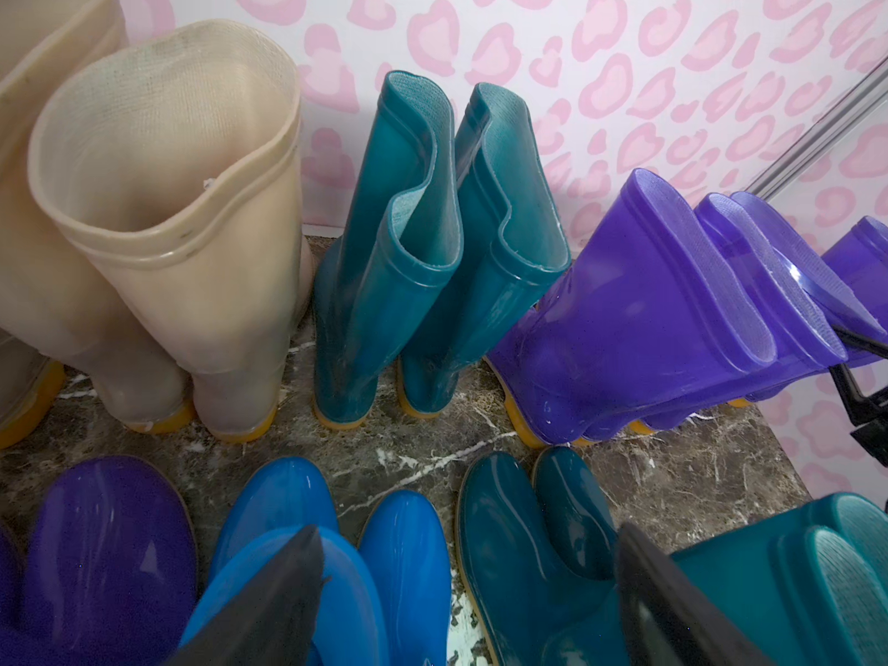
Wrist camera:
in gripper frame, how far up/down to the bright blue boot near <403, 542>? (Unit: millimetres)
Down by 195 millimetres

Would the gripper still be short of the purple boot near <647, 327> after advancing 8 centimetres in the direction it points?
Yes

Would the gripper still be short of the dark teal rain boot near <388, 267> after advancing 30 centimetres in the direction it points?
No

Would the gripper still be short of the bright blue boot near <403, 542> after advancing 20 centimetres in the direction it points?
No

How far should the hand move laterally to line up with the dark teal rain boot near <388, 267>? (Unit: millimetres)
Left by 37 millimetres

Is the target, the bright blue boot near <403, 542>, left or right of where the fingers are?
Left

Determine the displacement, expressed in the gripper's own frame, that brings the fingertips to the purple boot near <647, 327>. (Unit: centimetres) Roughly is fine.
Right by 14 centimetres, down by 4 centimetres, forward by 19 centimetres

